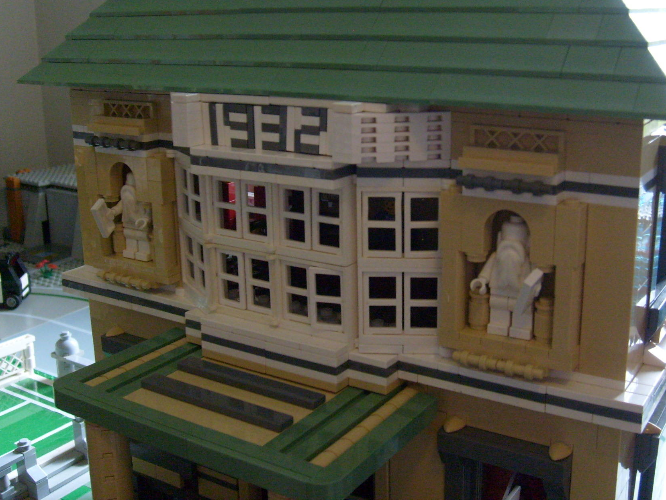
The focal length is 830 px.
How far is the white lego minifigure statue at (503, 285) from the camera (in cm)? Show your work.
Endpoints: (518, 215), (496, 334)
Actual span ~ 4.2 cm
Span in the image = sqrt((518 - 496)**2 + (334 - 215)**2) = 121 px
Depth = focal length * actual span / span in the image = 830 * 4.2 / 121 = 28.8 cm
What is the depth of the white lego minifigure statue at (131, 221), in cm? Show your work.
Endpoints: (129, 172), (148, 261)
Actual span ~ 4.2 cm
Span in the image = sqrt((148 - 129)**2 + (261 - 172)**2) = 91 px
Depth = focal length * actual span / span in the image = 830 * 4.2 / 91 = 38.3 cm
